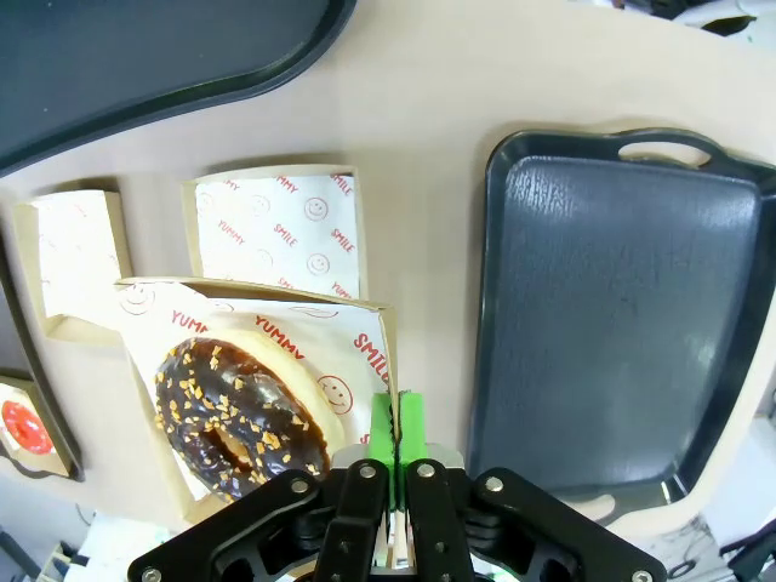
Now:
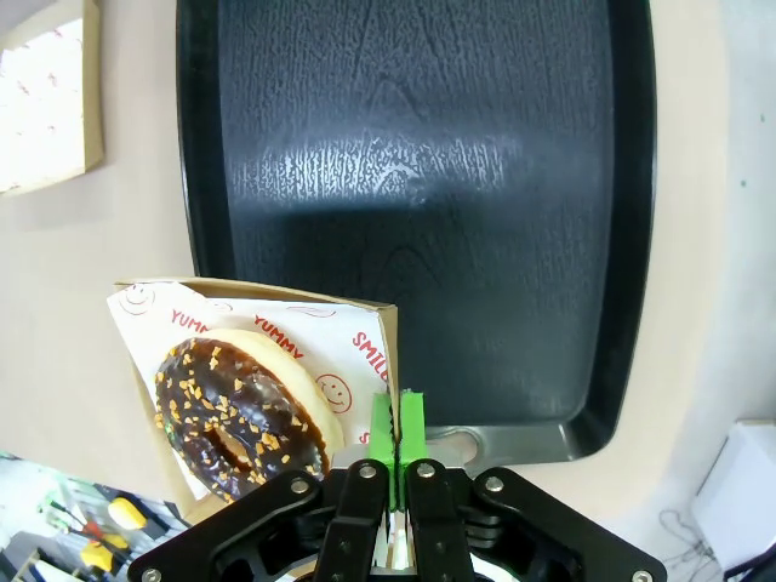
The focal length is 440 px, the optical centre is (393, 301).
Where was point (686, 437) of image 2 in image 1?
hidden
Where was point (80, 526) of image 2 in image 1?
hidden
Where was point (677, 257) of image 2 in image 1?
[746, 387]
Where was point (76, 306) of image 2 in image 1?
hidden
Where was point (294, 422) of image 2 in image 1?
moved
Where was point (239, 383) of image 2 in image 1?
moved
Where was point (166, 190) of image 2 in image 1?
[432, 361]
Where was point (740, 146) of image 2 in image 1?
hidden
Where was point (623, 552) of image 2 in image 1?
on the gripper
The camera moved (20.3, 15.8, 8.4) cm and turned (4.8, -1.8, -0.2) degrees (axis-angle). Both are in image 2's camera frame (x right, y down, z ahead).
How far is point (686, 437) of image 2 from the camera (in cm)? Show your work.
Same point in image 1: hidden, so can't triangulate
Depth by eye ≈ 129.7 cm
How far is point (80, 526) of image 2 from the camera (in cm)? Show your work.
Same point in image 1: hidden, so can't triangulate
Depth by eye ≈ 60.7 cm
